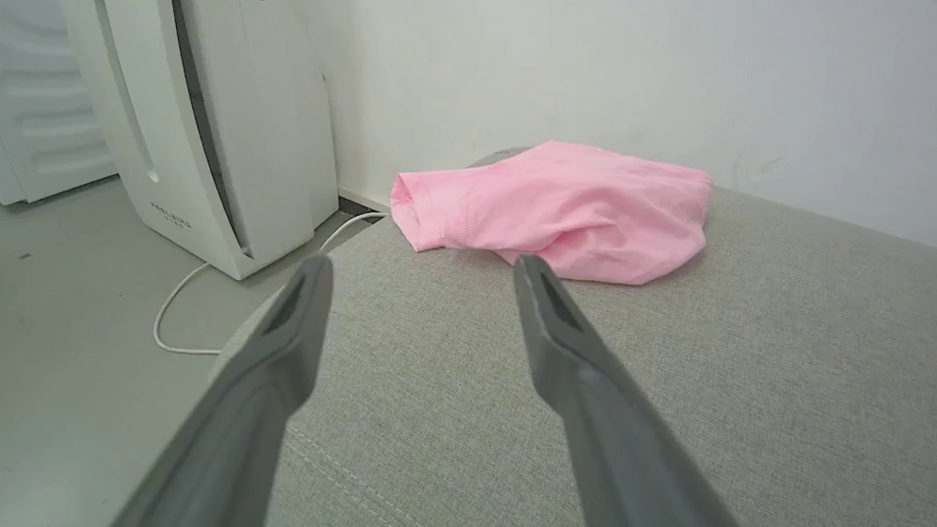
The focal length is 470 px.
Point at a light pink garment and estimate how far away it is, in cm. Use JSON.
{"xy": [579, 205], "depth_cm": 33.3}
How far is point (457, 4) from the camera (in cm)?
78.3
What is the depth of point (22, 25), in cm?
103.0
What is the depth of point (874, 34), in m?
0.496
